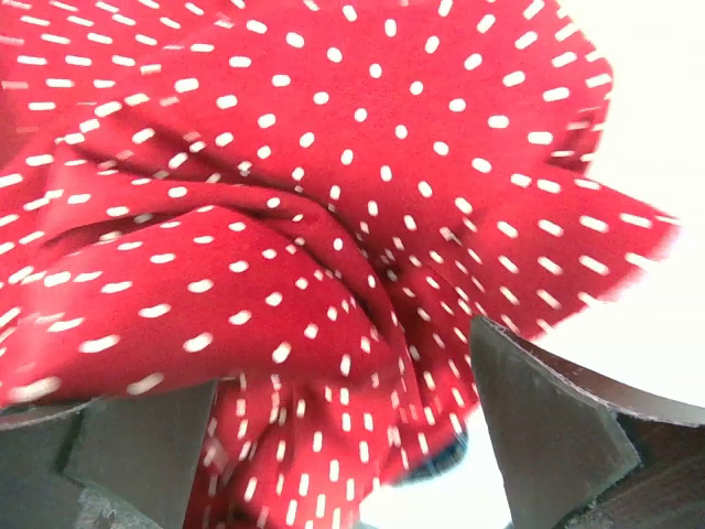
Q1. camera to the point at 105,274 distance pls
a: 0.109 meters b: 0.034 meters c: 0.196 meters d: 0.061 meters
A1. a

Q2. Now find how far the point at 105,274 is from the point at 268,510.
a: 0.165 meters b: 0.240 meters c: 0.113 meters d: 0.350 meters
A2. c

Q3. Looking at this photo, would you say the point at 551,455 is nearer to the camera than the point at 307,450?
a: Yes b: No
A3. a

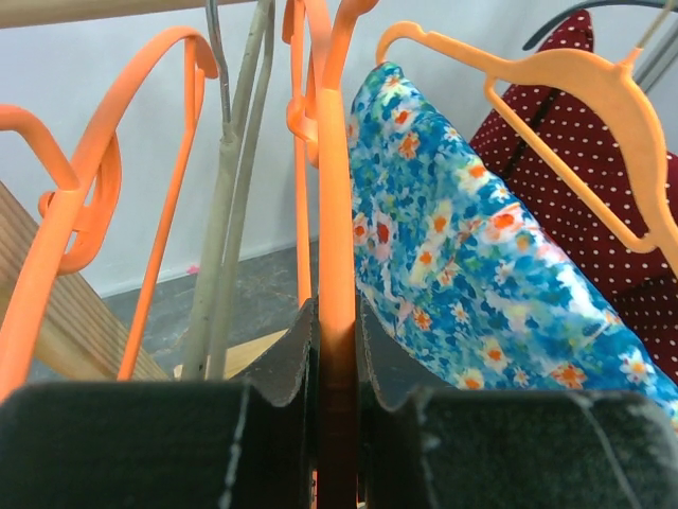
Q4. camera to the point at 92,74 distance pls
a: 0.188 meters b: 0.388 meters
A4. b

Q5. Now find how far the point at 636,111 is from the point at 537,321.
a: 0.493 meters b: 0.143 meters c: 0.265 meters d: 0.077 meters
A5. b

Q6. Looking at this photo, would you say the point at 636,111 is nearer to the camera than the point at 171,81?
a: Yes b: No
A6. a

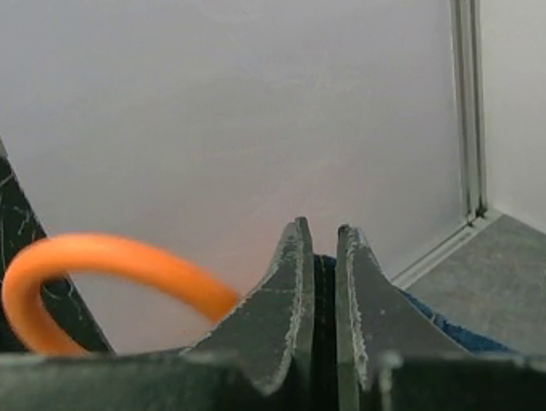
Q7. camera to the point at 18,195 distance pls
a: 0.190 meters b: 0.288 meters
A7. a

Q8. Now find how far the point at 371,194 is from the point at 537,350.
a: 0.446 meters b: 0.308 meters
A8. b

Q9. Looking at this photo, would you say the point at 429,240 is nearer to the camera than the point at 284,47?
a: No b: Yes
A9. a

